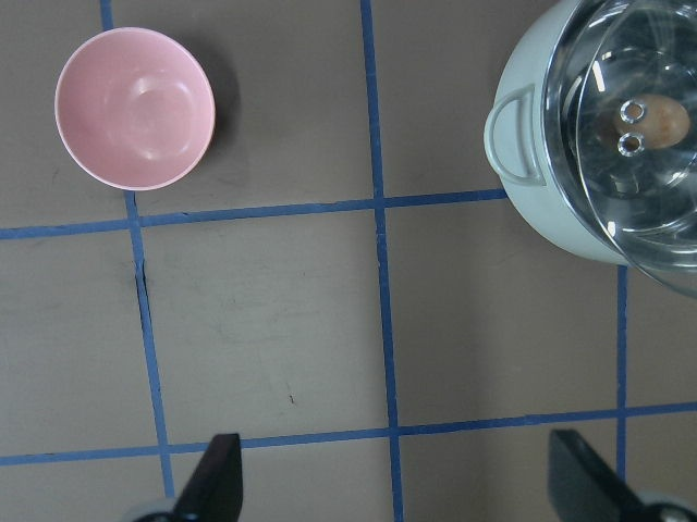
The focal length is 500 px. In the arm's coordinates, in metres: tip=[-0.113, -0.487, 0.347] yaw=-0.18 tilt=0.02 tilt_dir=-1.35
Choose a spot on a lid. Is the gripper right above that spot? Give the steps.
Lid: pixel (635, 133)
Spot straight below the gripper: (362, 278)
Error right in the image ≈ 0.234 m
Error up in the image ≈ 0.134 m
Image right, in the arm's axes = (cos(yaw), sin(yaw)) = (cos(-0.18), sin(-0.18)) = (0.984, -0.179)
Image up, in the arm's axes = (-sin(yaw), cos(yaw)) = (0.179, 0.984)
Move = error right × image right + error up × image up = 0.234 × (0.984, -0.179) + 0.134 × (0.179, 0.984) = (0.254, 0.090) m
Target = tip + move = (-0.113, -0.487) + (0.254, 0.090) = (0.141, -0.397) m
Length of the move = √(0.254² + 0.090²) = 0.269 m
Lined up (within 0.02 m)? 0.269 ≥ 0.02, so no
